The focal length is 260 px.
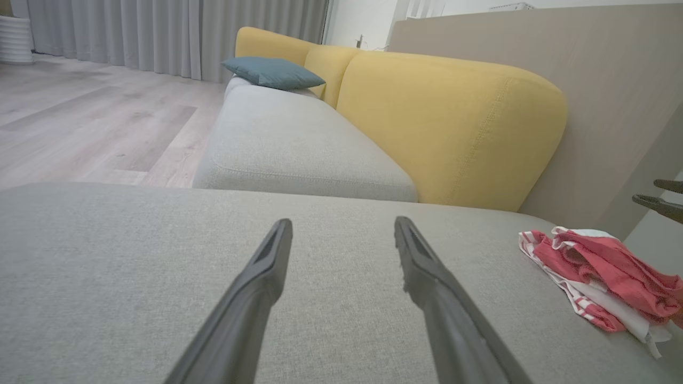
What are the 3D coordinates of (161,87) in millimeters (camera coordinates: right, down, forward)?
(-1689, -1093, 2386)

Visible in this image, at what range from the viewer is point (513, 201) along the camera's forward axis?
0.757 metres

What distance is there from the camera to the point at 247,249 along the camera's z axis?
279 millimetres

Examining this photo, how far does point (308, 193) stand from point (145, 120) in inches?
61.63

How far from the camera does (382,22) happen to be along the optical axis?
177.1 cm

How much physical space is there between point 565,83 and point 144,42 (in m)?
3.808

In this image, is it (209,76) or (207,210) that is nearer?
(207,210)

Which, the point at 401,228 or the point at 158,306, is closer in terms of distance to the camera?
the point at 401,228

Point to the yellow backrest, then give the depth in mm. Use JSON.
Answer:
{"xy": [454, 122], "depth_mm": 676}

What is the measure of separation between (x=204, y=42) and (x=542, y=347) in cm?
387.0

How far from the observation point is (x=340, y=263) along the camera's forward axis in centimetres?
29.2

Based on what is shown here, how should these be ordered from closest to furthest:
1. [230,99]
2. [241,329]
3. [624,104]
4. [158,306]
[241,329] < [158,306] < [624,104] < [230,99]

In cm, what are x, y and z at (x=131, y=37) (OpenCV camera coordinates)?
(-232.0, -183.6, 274.9)

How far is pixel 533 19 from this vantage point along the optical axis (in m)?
0.809

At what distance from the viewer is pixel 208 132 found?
1.656 meters

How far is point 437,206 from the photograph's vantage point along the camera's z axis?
0.532 m

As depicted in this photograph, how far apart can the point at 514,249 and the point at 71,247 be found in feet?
1.849

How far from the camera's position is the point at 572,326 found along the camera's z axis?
291 millimetres
